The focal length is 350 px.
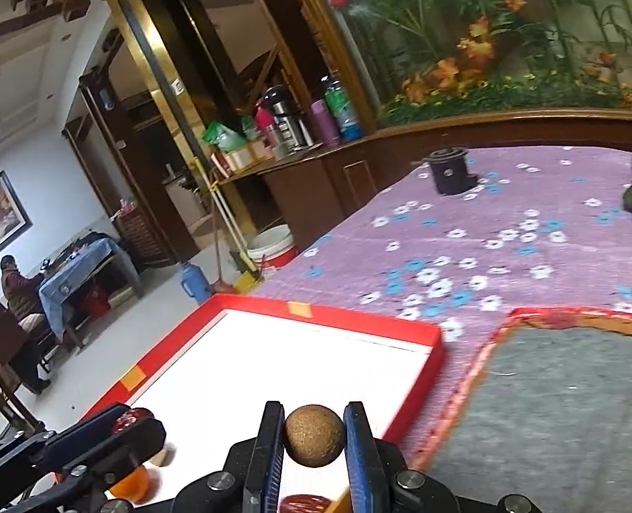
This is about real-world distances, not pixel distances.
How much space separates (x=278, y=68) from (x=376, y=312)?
1975 millimetres

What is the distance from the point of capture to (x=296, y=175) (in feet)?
5.515

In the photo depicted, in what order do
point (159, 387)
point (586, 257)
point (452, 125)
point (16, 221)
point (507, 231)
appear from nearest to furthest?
point (586, 257) < point (159, 387) < point (507, 231) < point (452, 125) < point (16, 221)

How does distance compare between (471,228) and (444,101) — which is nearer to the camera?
(471,228)

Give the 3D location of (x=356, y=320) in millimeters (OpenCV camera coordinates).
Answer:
(32, 51, 278)

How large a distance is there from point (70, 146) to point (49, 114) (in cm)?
62.5

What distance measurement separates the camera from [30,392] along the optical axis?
2522 mm

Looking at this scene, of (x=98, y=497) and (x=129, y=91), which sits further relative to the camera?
(x=129, y=91)

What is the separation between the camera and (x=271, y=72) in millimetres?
1912

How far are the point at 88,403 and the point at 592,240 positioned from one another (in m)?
2.634

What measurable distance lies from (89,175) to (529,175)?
5.065m

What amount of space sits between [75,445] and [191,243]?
3.879m

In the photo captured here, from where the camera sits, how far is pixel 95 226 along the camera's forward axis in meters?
4.295

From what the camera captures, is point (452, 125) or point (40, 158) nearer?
point (452, 125)

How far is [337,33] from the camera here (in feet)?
4.326

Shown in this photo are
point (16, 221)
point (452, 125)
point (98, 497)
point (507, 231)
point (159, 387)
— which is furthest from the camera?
point (16, 221)

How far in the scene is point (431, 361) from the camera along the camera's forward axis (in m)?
0.210

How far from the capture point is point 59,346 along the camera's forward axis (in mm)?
3012

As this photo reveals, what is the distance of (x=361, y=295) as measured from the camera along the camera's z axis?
1.169 ft

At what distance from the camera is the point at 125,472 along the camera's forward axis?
11.1 centimetres

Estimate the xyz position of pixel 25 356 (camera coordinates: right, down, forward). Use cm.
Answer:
(-284.6, 81.0, 247.9)

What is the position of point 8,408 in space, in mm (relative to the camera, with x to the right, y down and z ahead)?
(-1403, 597, 1020)

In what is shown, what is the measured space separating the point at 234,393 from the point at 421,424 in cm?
15.6
